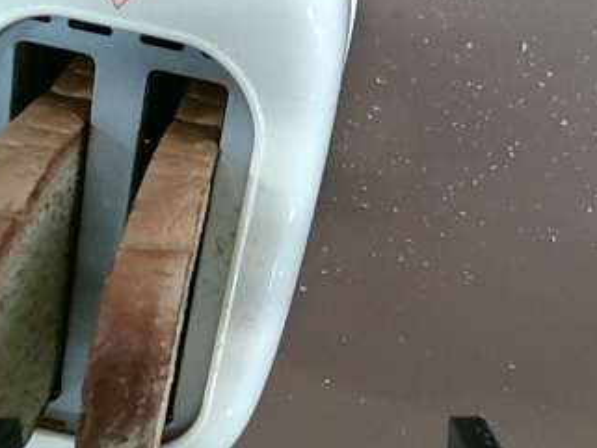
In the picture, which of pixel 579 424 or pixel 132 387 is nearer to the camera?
pixel 132 387

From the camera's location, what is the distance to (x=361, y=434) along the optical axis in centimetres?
45.9

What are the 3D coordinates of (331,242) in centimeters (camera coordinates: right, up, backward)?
(1.8, -1.0, -40.6)

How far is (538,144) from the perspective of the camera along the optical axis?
0.37m

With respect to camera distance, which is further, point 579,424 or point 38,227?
point 579,424

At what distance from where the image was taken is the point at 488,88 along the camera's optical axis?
0.36 meters

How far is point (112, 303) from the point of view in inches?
6.48

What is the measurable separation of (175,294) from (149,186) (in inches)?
1.43

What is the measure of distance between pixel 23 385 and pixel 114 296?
0.08 metres

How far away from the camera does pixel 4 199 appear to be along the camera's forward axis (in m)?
0.18

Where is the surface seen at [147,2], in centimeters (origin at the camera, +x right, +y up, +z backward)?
(-4.3, 6.3, -19.9)

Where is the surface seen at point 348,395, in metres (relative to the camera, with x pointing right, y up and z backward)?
(0.030, -0.103, -0.447)

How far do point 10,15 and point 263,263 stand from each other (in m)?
0.11

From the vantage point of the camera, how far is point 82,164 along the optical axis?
0.23 meters

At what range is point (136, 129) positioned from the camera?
219mm

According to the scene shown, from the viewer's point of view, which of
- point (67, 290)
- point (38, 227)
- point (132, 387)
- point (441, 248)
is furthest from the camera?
point (441, 248)

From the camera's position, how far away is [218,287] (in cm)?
23.6

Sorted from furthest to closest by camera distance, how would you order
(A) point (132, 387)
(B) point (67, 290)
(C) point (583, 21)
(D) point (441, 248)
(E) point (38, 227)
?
(D) point (441, 248), (C) point (583, 21), (B) point (67, 290), (E) point (38, 227), (A) point (132, 387)

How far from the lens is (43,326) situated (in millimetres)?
230

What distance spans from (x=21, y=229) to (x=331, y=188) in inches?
8.97

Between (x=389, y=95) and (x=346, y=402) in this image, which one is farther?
(x=346, y=402)

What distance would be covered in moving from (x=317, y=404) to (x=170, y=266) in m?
0.30

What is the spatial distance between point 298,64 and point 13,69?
88 millimetres
